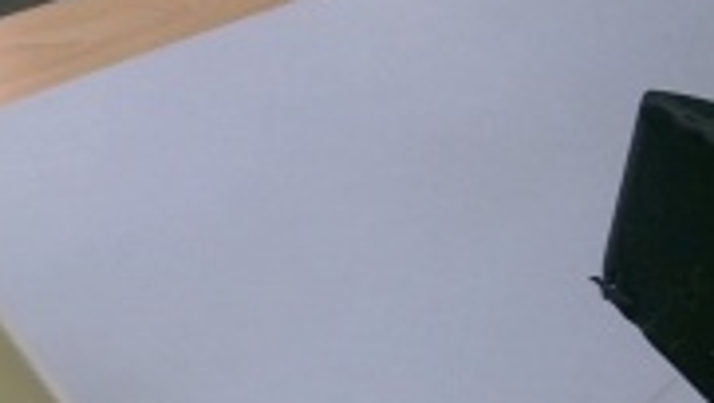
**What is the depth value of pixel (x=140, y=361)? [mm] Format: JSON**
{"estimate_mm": 320}

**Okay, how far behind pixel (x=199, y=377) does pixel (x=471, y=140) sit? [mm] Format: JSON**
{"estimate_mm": 152}

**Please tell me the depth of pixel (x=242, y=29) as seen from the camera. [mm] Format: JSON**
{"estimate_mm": 503}

